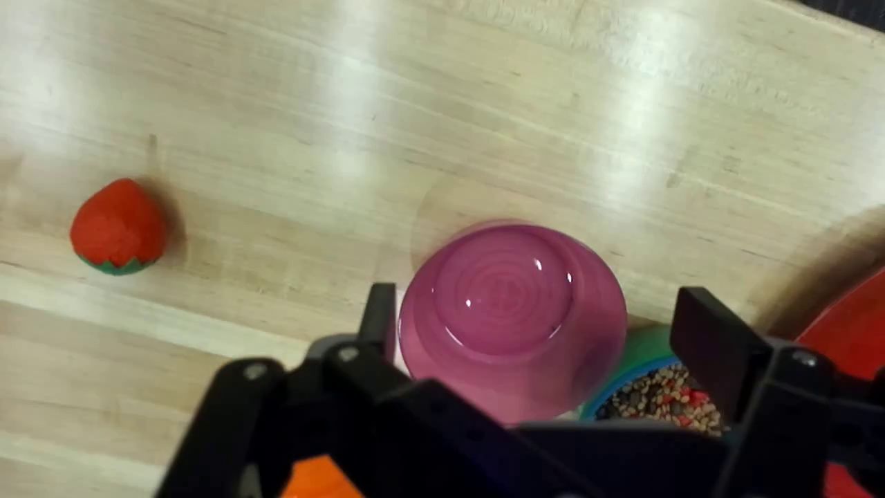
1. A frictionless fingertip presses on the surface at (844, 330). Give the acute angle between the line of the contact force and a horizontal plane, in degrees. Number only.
78
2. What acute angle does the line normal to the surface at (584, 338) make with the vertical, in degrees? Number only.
29
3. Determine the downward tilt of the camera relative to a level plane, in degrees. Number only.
69
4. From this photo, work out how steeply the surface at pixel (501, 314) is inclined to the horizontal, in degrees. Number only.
2
